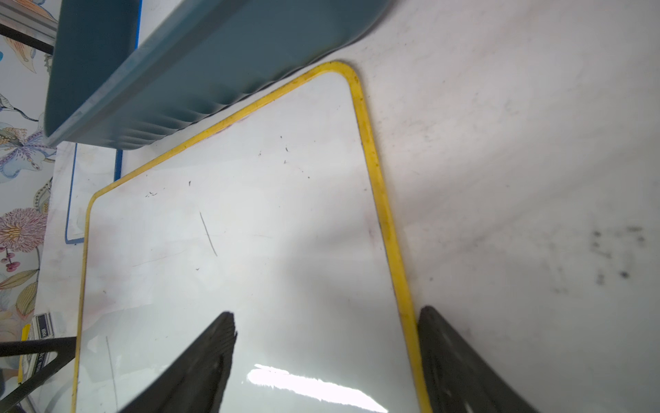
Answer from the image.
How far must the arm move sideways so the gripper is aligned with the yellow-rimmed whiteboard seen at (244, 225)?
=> Just about 2.1 inches left.
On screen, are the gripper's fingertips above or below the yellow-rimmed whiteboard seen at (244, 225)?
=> The gripper's fingertips appear below the yellow-rimmed whiteboard seen at (244, 225) in the 2D image.
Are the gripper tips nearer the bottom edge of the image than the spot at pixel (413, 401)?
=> No.
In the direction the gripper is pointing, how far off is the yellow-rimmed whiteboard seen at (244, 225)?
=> That'd be 2.6 inches.
